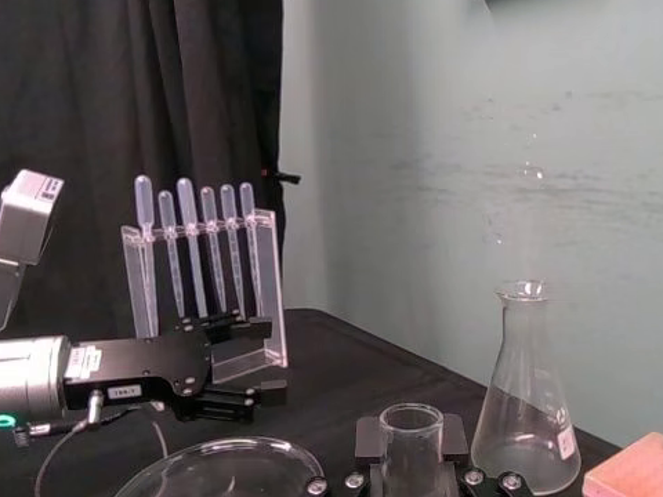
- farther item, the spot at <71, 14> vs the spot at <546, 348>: the spot at <71, 14>
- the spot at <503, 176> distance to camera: 875 mm
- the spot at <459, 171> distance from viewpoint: 965 mm
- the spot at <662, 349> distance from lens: 689 mm
